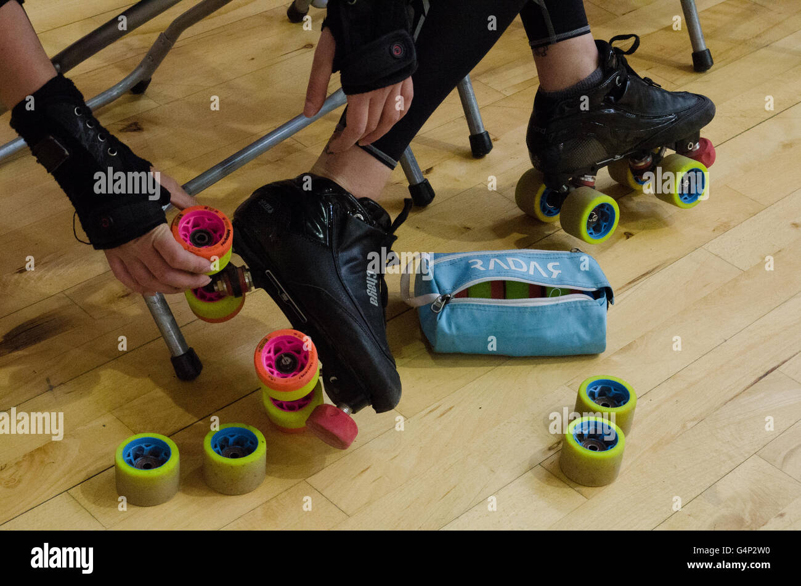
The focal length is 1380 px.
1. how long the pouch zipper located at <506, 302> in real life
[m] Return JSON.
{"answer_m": 0.17}
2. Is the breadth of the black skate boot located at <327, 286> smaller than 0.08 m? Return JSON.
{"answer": false}
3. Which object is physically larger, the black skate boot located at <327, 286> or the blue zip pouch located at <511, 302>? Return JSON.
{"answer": "black skate boot"}
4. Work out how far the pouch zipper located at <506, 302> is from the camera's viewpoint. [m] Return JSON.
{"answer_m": 1.42}
